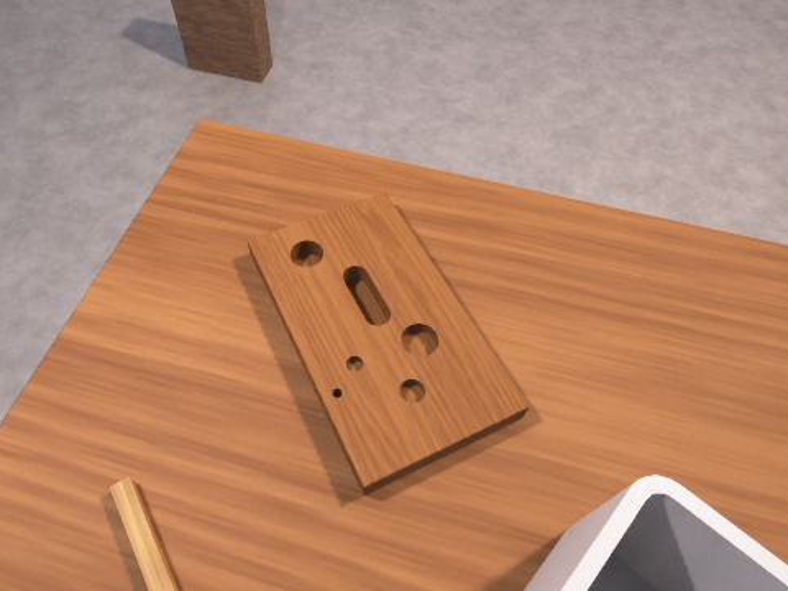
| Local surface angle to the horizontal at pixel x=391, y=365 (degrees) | 0 |
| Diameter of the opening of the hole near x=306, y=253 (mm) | 21 |
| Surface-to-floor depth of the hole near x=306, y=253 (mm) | 14 |
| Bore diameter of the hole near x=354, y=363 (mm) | 9 |
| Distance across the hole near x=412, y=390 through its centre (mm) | 14 |
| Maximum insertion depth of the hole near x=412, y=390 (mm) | 7 |
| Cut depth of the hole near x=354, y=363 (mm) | 5 |
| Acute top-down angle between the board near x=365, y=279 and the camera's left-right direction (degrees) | 63 |
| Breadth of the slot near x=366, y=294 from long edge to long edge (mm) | 16 |
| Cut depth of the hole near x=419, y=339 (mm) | 9 |
